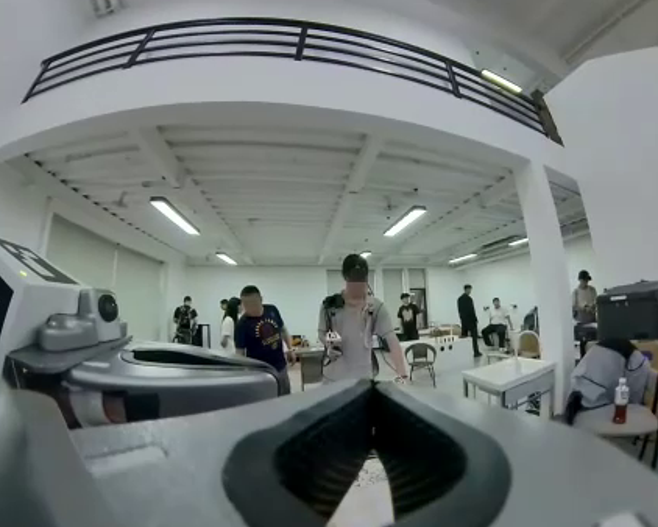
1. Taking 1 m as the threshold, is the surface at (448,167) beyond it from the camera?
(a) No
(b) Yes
b
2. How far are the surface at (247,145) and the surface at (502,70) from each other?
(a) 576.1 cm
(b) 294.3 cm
a
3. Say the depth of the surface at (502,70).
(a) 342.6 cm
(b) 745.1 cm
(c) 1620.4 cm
a
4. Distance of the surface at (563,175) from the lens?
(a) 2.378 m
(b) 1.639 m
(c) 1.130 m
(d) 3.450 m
b
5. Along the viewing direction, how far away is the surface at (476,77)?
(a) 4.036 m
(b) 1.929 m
b
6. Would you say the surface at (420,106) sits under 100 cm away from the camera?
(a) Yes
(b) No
b
